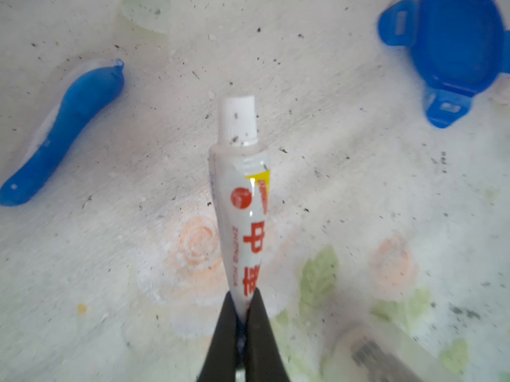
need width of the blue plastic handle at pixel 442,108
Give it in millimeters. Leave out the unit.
33

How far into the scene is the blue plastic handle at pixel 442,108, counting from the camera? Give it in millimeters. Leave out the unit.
194

